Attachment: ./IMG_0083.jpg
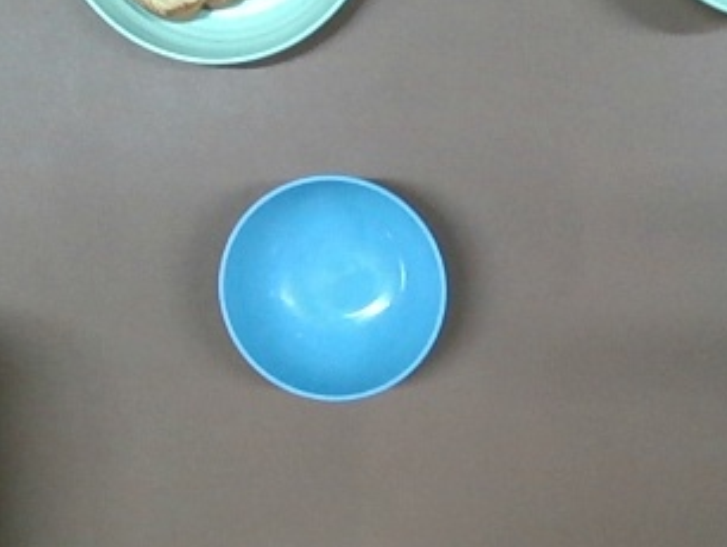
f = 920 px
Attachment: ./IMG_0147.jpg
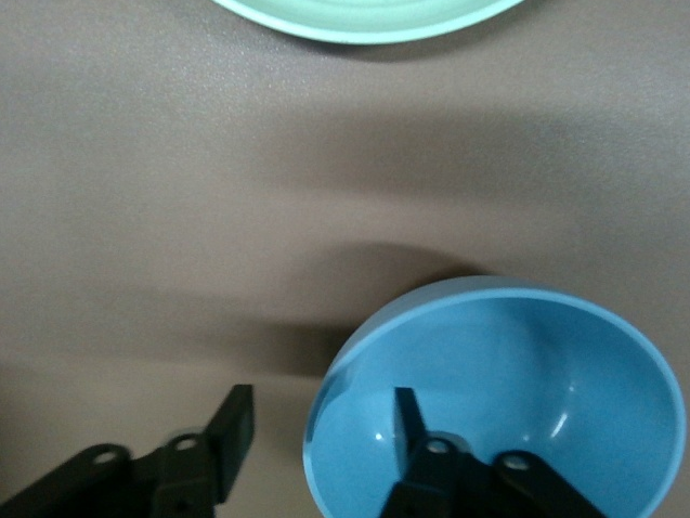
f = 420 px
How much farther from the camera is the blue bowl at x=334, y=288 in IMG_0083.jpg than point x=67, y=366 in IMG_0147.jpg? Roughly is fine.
38 cm.
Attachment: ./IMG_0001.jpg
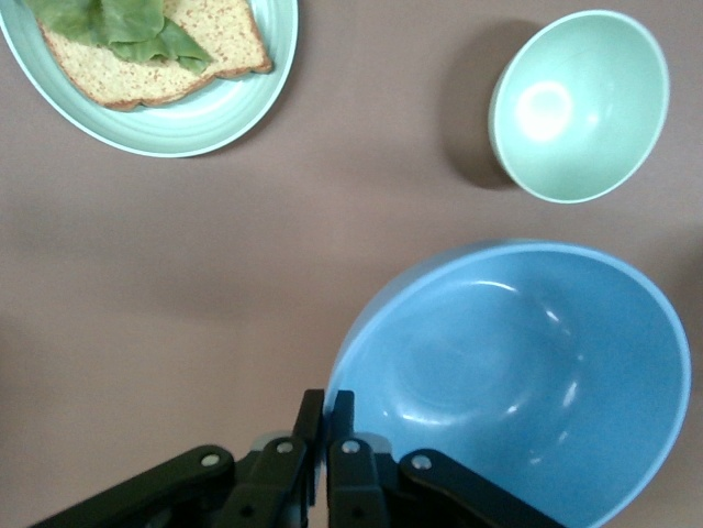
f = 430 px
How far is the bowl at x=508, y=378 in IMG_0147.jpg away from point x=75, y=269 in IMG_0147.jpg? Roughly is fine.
Approximately 21 cm.
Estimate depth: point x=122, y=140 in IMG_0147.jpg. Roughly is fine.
Approximately 17 cm.
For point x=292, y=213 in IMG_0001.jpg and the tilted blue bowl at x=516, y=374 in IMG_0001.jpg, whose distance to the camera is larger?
Point x=292, y=213 in IMG_0001.jpg.
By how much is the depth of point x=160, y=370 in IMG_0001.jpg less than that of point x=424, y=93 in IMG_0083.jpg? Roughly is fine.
17 cm.
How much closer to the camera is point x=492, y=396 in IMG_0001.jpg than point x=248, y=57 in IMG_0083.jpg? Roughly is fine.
35 cm.
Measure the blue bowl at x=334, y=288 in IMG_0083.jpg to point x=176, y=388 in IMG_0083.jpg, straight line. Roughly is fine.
Approximately 13 cm.
